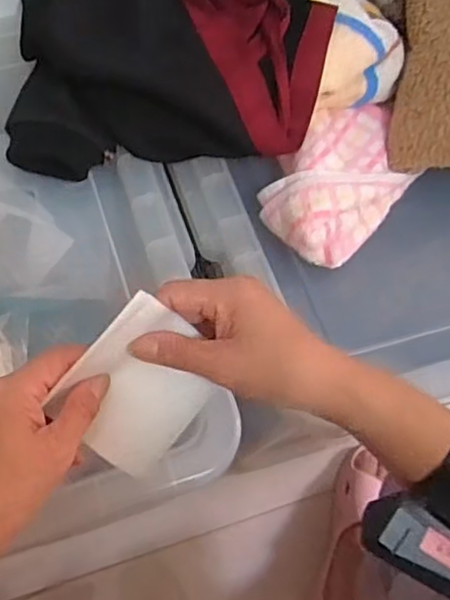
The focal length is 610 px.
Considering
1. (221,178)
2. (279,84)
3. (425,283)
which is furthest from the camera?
(425,283)

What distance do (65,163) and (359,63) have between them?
0.26 meters

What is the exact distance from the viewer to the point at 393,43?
53.6 centimetres

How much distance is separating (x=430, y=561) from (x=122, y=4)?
0.46 meters

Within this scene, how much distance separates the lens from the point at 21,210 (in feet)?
1.71

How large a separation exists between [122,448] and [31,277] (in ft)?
0.60

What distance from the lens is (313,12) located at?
510 millimetres

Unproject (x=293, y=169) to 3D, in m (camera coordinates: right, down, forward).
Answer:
(0.057, -0.112, 0.530)

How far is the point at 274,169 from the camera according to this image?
0.56 m

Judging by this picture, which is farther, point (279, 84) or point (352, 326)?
point (352, 326)

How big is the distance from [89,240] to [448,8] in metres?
0.36

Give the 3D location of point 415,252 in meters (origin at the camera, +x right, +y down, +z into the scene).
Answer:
(0.207, -0.053, 0.697)

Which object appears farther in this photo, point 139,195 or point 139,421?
point 139,195

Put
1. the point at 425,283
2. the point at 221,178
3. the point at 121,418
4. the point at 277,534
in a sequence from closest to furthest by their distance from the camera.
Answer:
1. the point at 121,418
2. the point at 221,178
3. the point at 425,283
4. the point at 277,534

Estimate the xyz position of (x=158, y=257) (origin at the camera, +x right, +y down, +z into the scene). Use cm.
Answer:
(-5.8, -3.7, 52.4)

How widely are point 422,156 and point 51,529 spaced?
0.41 m

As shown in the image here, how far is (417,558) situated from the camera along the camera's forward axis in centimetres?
33.8

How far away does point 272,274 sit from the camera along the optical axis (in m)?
0.52

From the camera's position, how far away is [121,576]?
2.627 ft

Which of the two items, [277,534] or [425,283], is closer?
[425,283]

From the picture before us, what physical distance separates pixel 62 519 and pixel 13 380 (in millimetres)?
147

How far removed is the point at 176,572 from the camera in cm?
80.6

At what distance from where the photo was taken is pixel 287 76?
494 mm
